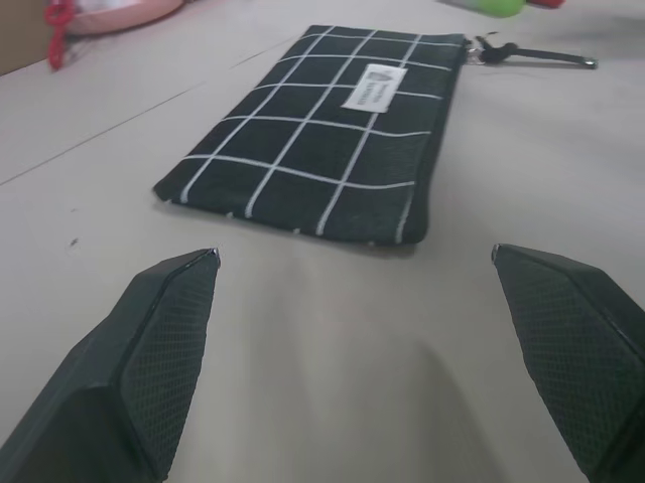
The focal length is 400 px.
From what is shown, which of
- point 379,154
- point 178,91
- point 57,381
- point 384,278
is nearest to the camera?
point 57,381

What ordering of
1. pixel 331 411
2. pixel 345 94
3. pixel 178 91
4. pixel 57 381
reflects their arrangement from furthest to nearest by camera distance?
pixel 178 91 > pixel 345 94 > pixel 331 411 > pixel 57 381

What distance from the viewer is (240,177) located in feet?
0.615

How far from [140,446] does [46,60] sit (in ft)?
1.556

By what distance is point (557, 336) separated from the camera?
75 mm

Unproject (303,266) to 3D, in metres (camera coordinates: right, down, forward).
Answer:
(-0.007, 0.010, 0.159)

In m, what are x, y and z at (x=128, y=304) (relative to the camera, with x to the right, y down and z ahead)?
(-0.033, 0.011, 0.069)

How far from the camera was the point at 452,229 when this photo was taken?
0.165 m

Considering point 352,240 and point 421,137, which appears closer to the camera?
point 352,240

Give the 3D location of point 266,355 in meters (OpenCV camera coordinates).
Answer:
(-0.018, 0.038, 0.131)

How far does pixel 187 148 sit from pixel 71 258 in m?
0.095

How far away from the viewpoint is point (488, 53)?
283 millimetres

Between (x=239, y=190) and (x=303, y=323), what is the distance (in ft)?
0.245

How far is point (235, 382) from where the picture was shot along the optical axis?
0.412 ft

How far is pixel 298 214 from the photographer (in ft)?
0.559

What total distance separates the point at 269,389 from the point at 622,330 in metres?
0.093

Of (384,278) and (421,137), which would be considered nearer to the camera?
(384,278)

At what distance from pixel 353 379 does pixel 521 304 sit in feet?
0.183

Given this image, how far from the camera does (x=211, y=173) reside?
193 mm

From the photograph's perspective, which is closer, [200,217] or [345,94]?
[200,217]

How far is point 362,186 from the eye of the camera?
17.3cm

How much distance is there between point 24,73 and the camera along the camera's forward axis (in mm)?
384

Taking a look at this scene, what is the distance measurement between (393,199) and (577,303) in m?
0.102
